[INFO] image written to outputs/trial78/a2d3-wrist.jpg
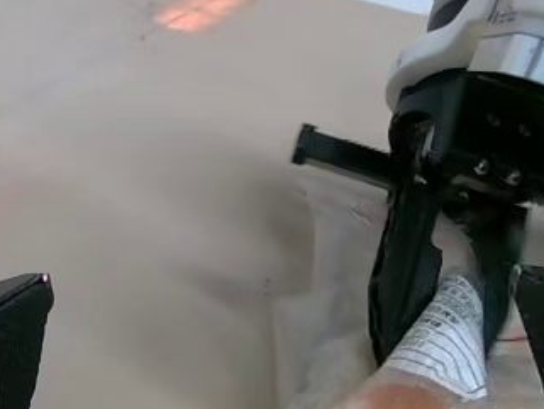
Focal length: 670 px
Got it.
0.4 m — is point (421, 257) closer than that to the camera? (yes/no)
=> Yes.
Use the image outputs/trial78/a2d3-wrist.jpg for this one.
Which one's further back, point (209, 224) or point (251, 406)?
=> Probably point (209, 224).
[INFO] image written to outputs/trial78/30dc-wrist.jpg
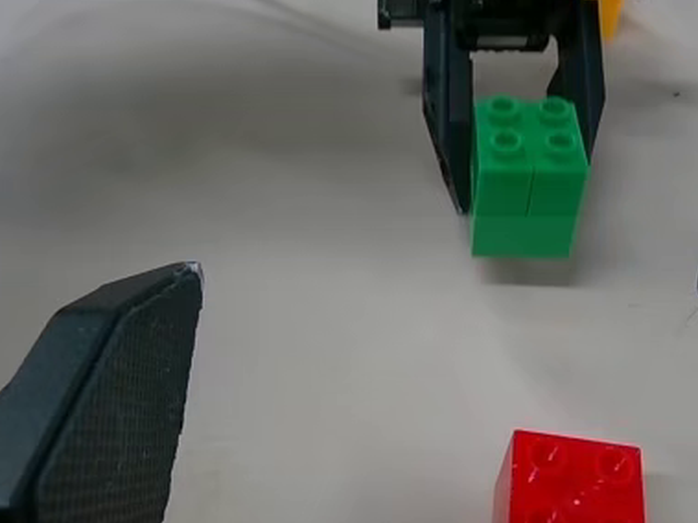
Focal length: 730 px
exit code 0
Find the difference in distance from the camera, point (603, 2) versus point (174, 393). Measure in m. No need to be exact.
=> 0.22 m farther.
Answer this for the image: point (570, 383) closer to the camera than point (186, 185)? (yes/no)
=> Yes.
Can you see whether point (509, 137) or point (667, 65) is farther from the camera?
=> Farther: point (667, 65)
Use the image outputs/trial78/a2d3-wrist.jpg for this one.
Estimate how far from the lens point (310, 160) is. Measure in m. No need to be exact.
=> About 0.25 m.
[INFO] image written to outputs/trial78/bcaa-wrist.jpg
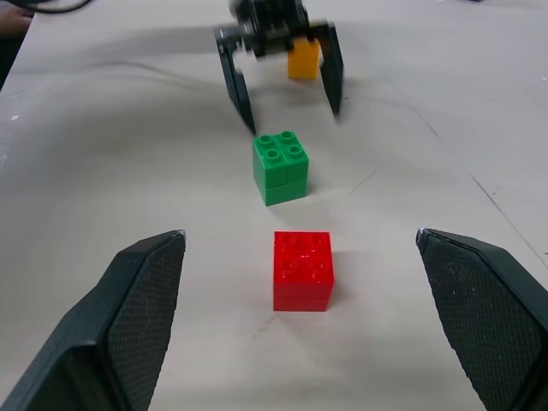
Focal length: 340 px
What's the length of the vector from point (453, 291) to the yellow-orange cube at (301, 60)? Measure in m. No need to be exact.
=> 0.30 m or so.
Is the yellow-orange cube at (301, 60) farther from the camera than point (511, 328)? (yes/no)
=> Yes.
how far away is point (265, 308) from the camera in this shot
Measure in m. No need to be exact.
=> Roughly 0.19 m from the viewpoint.
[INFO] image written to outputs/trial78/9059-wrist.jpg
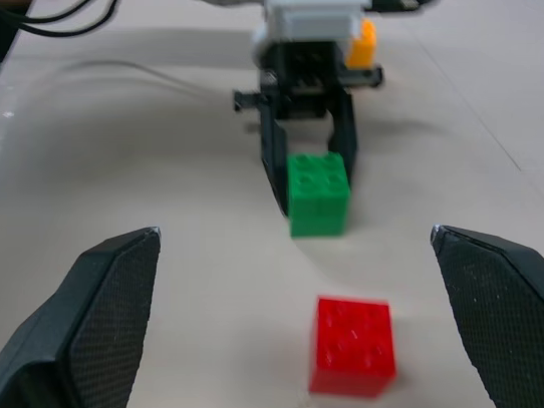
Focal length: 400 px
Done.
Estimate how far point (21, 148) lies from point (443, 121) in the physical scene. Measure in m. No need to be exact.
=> They're about 0.31 m apart.
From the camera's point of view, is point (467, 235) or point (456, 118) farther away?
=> Probably point (456, 118).
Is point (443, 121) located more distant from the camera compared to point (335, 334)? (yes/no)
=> Yes.
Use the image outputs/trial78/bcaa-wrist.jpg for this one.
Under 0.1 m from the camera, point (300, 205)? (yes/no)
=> No.
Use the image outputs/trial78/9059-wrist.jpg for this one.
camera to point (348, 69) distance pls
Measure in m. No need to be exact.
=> 0.25 m, roughly.
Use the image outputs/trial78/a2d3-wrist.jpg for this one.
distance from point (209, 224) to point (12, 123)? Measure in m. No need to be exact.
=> About 0.13 m.
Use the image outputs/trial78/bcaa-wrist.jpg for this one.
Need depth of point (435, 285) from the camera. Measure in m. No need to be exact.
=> Its depth is about 0.09 m.
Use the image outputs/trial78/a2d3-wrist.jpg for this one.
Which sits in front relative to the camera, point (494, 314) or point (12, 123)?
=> Point (494, 314) is in front.
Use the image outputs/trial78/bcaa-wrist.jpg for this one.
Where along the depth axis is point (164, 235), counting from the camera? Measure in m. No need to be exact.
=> I'd say 0.09 m.
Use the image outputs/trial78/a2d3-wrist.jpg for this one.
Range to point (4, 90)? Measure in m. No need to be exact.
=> Depth: 0.37 m.
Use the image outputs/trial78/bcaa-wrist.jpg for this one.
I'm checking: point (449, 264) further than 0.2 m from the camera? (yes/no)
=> No.
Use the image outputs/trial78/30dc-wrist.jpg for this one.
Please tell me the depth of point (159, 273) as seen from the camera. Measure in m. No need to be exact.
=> About 0.09 m from the camera.
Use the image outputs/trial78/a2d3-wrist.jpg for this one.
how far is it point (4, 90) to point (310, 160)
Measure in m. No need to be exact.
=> 0.21 m or so.
